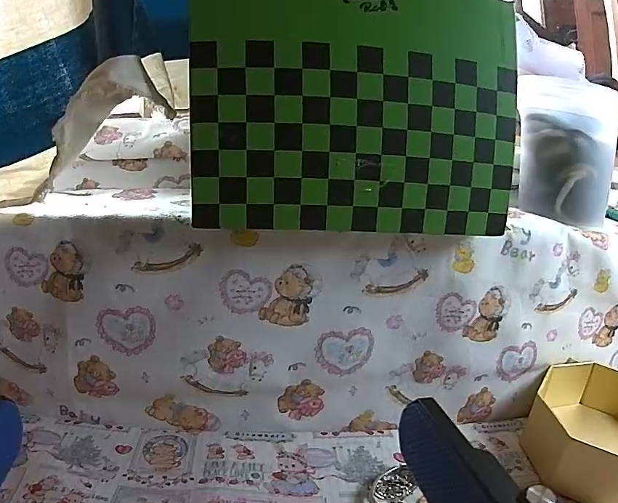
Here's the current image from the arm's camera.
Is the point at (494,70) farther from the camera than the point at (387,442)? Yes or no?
No

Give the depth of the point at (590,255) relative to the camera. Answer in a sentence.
The camera is 276 mm from the point at (590,255).

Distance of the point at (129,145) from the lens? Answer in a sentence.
It's 319 mm away.

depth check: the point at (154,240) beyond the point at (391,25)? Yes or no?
Yes

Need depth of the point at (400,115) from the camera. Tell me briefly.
Approximately 212 mm.

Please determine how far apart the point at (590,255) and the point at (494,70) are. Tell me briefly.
154 mm or so.

